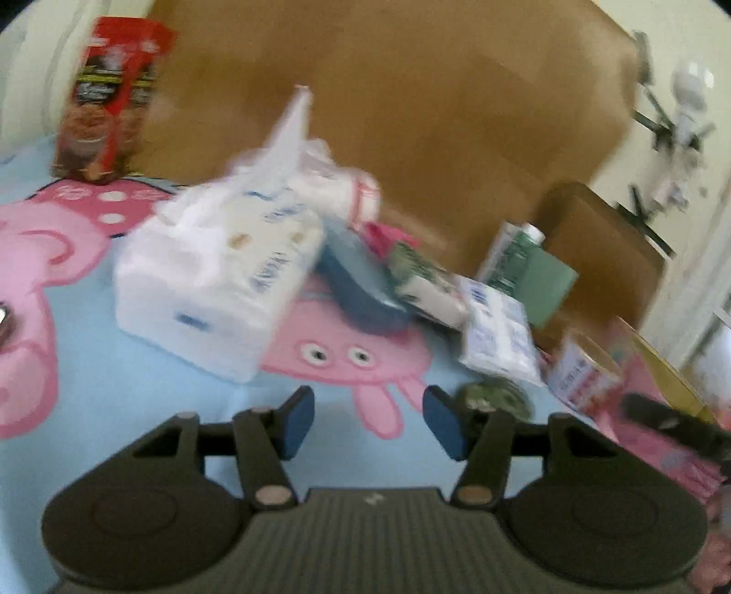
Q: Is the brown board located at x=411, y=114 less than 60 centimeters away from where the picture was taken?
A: yes
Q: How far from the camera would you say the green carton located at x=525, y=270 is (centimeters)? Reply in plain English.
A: The camera is separated from the green carton located at x=525, y=270 by 41.0 centimeters.
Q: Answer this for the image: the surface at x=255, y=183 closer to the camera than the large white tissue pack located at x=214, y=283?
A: no
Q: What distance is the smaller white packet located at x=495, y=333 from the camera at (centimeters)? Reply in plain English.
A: The smaller white packet located at x=495, y=333 sits 24.6 centimeters from the camera.
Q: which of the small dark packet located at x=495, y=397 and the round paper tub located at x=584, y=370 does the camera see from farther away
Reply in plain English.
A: Of the small dark packet located at x=495, y=397 and the round paper tub located at x=584, y=370, the one farther from the camera is the round paper tub.
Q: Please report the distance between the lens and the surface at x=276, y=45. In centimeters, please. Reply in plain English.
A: Looking through the camera, the surface at x=276, y=45 is about 31.7 centimeters away.
